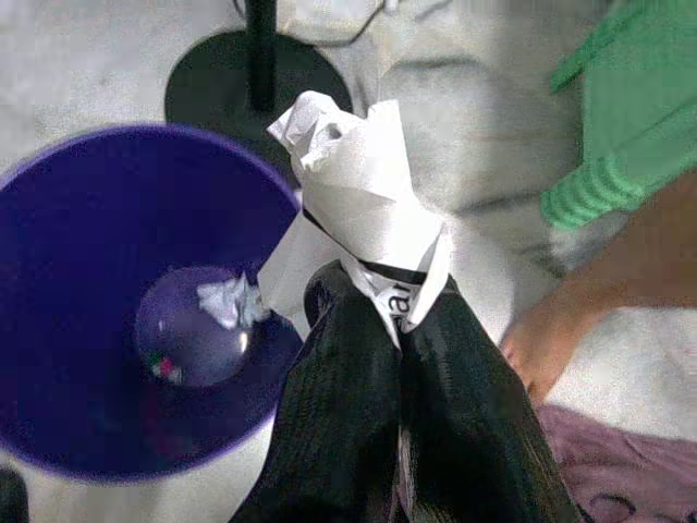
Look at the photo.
What's the camera depth reading for point (41,323)? Give it in centimeters.
37.7
What's the camera depth reading for point (309,51)? Give it in centimeters.
69.9
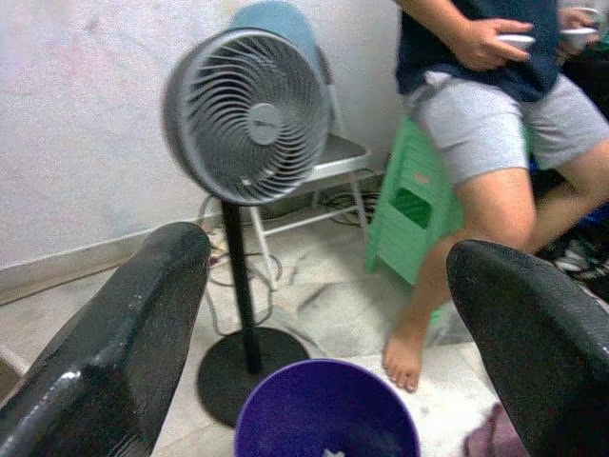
What's the camera depth reading for point (584,309)? Give it in centimeters.
6.4
What's the camera depth reading for point (406,336)? Give it in centimeters.
96.3
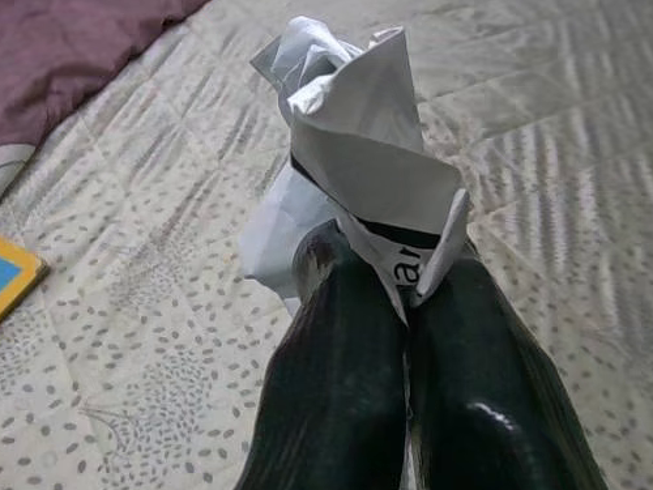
What's the camera depth reading for point (45,326)? Give it in centimeters.
43.5
What's the camera depth reading for point (571,65)? Give it in centimeters.
73.4
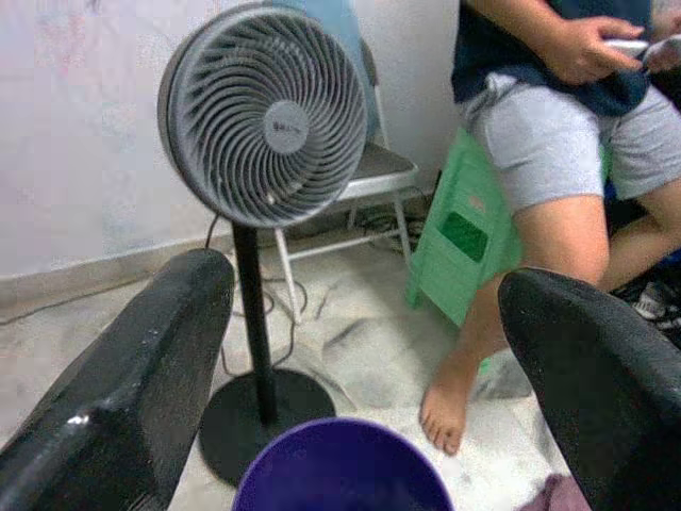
What's the camera depth reading for point (269,207)? Give it in centimeters.
54.1
What's the camera depth reading for point (663,367)? Give it in centimeters.
6.0
